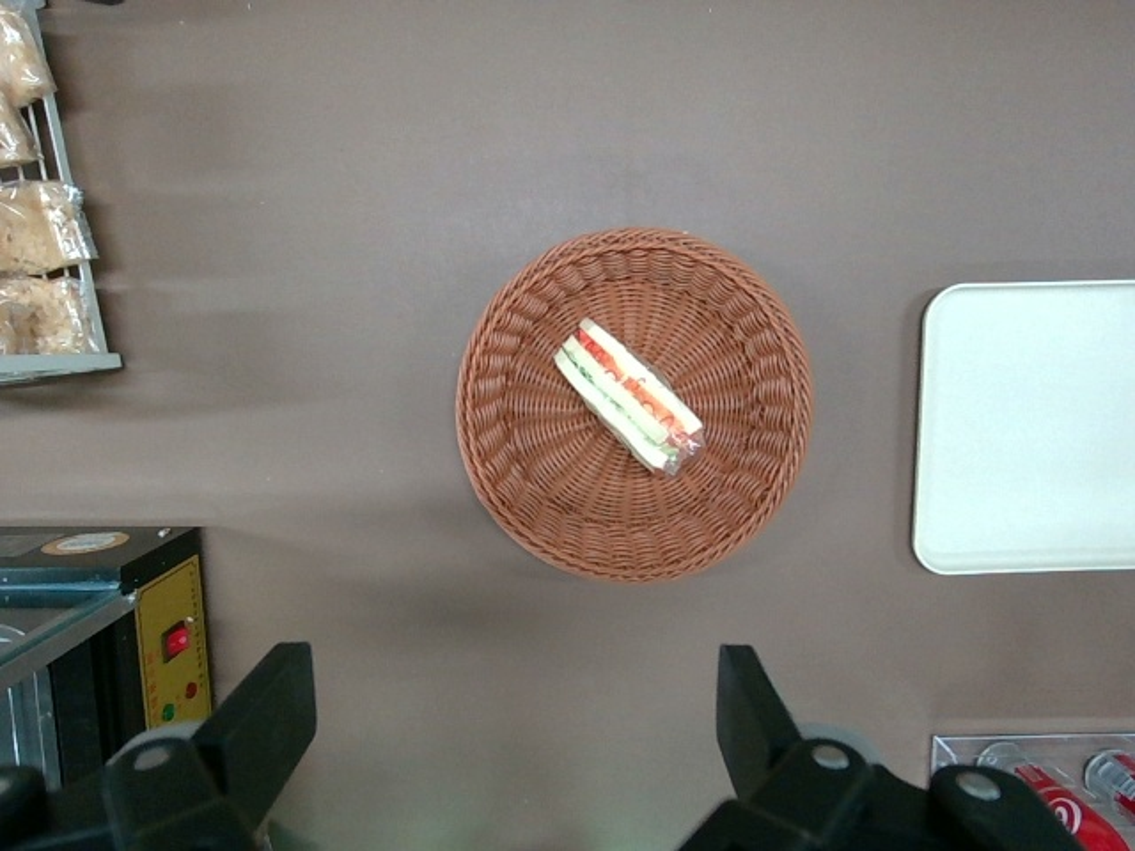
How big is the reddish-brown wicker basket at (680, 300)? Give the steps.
True span ~ 28.9 cm
Edges: (456, 405), (809, 405)
Apparent span = 809 - 456 = 353 px
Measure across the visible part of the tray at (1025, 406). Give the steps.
True span ~ 26.5 cm
Edges: (1024, 282), (1024, 569)
Apparent span = 569 - 282 = 287 px
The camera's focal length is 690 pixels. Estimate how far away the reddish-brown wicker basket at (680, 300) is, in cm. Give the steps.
Depth = focal length * true span / apparent span = 690 * 28.9 / 353 = 56.5 cm
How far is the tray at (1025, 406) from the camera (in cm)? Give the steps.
Depth = focal length * true span / apparent span = 690 * 26.5 / 287 = 63.7 cm
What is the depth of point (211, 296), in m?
0.60
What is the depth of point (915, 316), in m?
0.61
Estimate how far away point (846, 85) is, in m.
0.58
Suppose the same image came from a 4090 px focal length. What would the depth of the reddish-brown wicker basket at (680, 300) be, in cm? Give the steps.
Depth = focal length * true span / apparent span = 4090 * 28.9 / 353 = 334.8 cm
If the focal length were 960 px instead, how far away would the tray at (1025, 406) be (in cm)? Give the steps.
Depth = focal length * true span / apparent span = 960 * 26.5 / 287 = 88.6 cm
